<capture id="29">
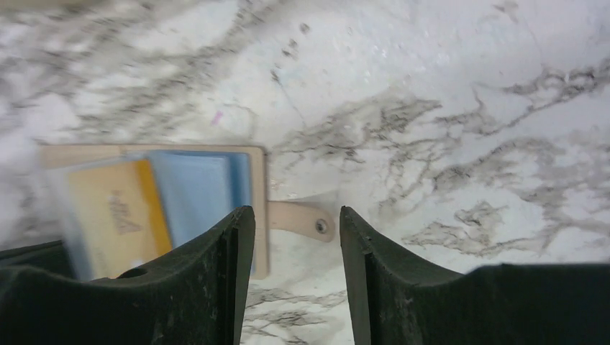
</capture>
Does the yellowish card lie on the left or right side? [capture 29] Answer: left
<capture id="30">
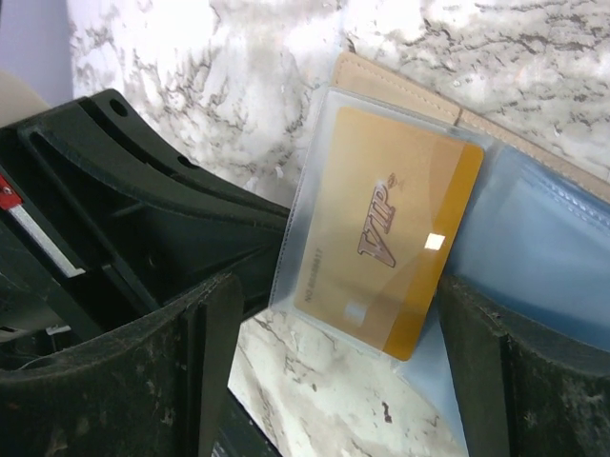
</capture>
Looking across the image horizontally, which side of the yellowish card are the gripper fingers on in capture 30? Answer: left
